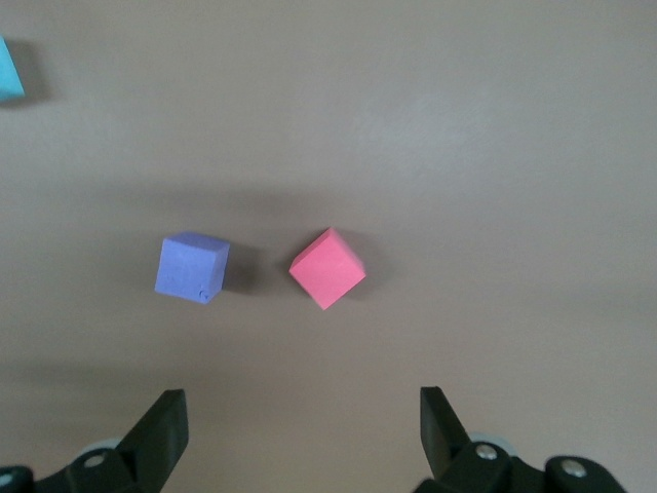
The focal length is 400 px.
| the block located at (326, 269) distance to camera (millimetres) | 427 |
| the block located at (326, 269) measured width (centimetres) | 6.6 |
